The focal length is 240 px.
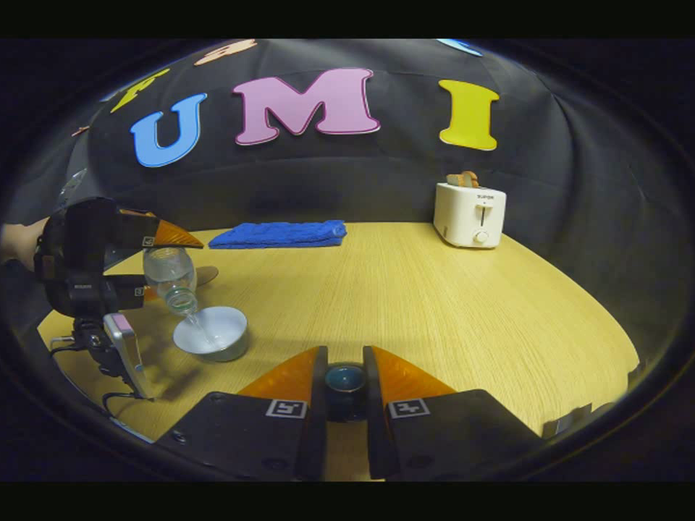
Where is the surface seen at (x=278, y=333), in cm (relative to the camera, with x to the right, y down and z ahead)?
(-8.4, 10.0, 26.8)

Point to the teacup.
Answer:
[212,333]

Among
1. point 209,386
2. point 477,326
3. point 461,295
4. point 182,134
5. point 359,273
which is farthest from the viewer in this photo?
point 182,134

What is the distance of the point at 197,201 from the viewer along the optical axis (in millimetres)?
675

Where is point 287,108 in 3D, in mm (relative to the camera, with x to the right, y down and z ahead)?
(-149, -465, 501)

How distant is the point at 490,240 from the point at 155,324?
0.69m

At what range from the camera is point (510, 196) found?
0.61 meters

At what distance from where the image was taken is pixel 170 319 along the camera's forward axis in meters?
0.29

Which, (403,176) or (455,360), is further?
(403,176)

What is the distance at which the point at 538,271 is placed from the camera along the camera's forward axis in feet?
1.23

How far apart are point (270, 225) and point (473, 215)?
1.795 ft

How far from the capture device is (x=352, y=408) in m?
0.10

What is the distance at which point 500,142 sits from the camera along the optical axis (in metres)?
0.51

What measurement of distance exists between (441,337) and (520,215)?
677 mm

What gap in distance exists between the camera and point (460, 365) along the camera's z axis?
7.83 inches

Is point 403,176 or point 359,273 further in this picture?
point 403,176

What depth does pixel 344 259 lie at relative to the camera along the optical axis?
0.48 metres

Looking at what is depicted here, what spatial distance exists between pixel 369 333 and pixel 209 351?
0.591 ft
